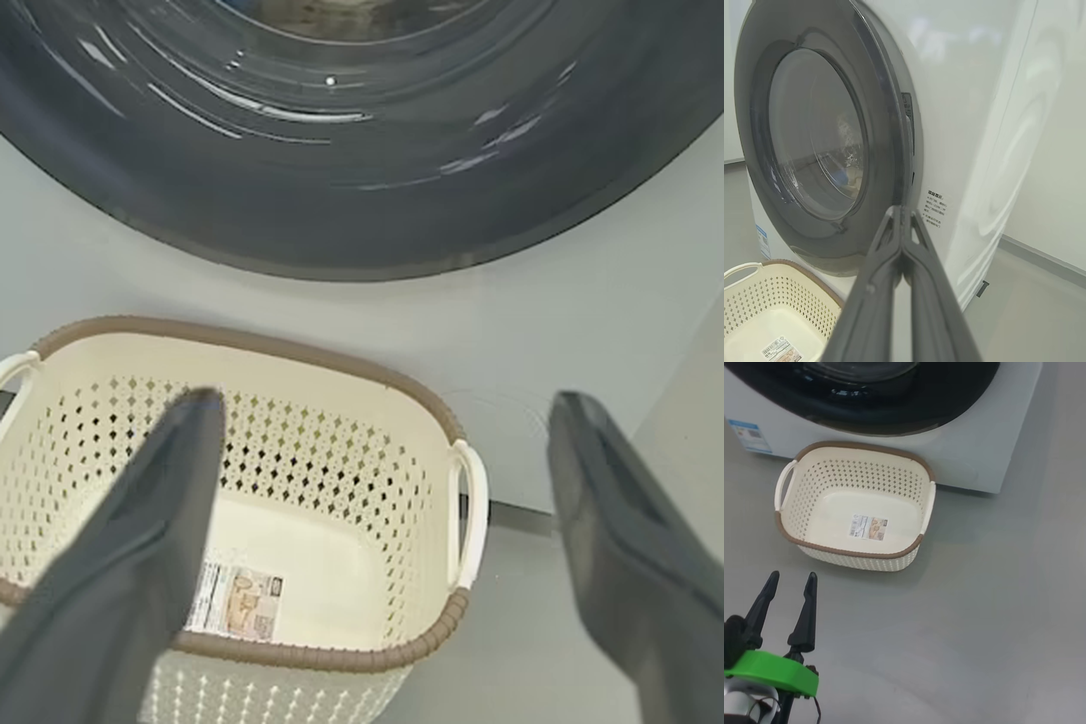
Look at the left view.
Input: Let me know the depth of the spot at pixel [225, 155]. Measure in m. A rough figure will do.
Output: 0.48 m
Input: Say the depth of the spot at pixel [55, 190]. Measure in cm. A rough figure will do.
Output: 54 cm
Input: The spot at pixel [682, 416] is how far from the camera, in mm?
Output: 848 mm
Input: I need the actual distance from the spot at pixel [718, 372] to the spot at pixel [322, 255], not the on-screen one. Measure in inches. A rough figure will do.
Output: 24 in
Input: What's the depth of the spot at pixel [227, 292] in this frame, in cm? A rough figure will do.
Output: 58 cm
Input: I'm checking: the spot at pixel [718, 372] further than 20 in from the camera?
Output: yes
